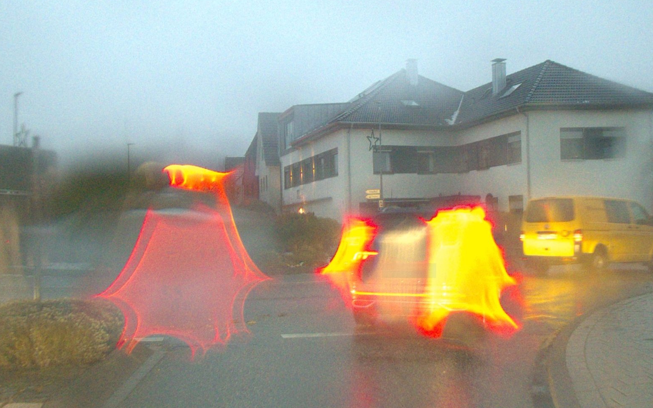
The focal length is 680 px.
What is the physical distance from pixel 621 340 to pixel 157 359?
201 inches

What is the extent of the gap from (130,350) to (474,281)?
4.14 metres

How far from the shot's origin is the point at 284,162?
5547 centimetres

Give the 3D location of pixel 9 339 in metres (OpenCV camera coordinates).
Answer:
(-3.03, 1.23, 6.48)

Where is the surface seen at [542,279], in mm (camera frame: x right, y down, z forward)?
(5360, 1782, 16857)

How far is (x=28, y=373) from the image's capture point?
6.20 metres

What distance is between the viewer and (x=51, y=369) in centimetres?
623

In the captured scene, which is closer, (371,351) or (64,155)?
(64,155)

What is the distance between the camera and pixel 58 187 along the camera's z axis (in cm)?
759

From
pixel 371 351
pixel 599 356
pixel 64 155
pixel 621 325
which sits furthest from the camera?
pixel 621 325

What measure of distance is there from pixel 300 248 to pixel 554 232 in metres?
7.02

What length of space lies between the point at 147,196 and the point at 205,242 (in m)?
2.65

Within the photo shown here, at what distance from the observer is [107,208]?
62.6ft

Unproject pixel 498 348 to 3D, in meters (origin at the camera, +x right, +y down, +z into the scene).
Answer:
(2.05, 1.64, 8.10)

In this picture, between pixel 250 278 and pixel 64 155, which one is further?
pixel 250 278

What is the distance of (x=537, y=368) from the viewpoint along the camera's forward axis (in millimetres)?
7130

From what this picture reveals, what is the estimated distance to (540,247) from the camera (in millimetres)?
17145

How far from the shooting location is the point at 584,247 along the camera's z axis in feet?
54.5

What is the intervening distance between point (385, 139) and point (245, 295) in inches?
1227

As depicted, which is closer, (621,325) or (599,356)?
(599,356)

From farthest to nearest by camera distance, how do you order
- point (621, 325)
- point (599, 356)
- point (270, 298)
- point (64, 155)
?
point (270, 298) > point (621, 325) > point (64, 155) > point (599, 356)

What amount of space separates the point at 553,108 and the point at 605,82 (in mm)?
4601

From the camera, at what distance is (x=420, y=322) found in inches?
335
